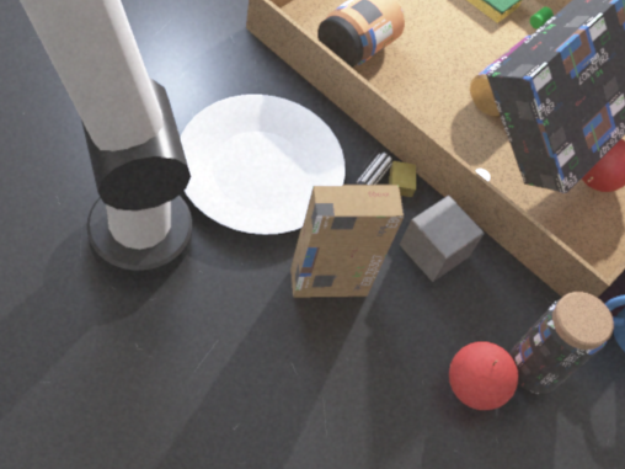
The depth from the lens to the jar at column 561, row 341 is 85.6 cm.
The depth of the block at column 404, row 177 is 106.6 cm.
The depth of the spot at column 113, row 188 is 79.3 cm.
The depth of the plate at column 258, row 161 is 106.3 cm.
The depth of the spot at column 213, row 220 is 101.3 cm.
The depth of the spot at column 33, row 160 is 101.9 cm.
